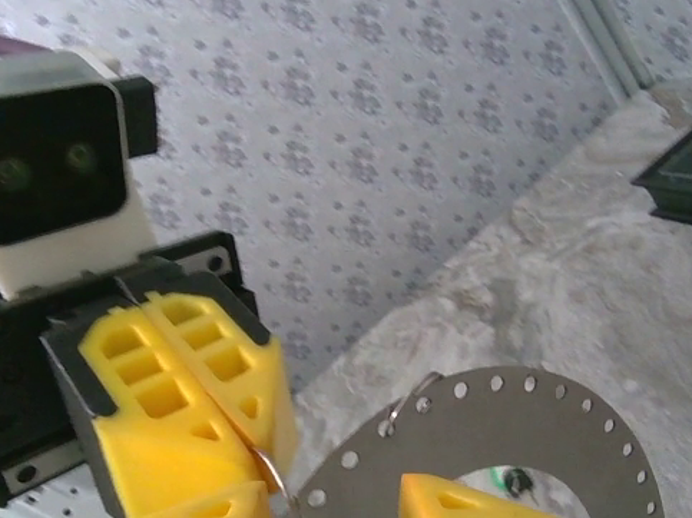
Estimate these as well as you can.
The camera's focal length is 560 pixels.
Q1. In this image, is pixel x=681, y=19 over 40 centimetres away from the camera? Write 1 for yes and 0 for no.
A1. 1

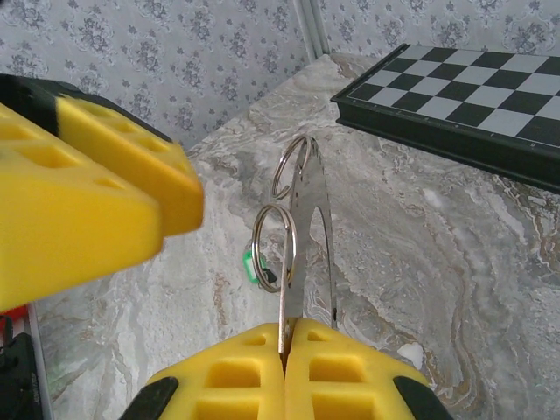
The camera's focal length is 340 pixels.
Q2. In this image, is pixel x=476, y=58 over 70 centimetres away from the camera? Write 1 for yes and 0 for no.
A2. 0

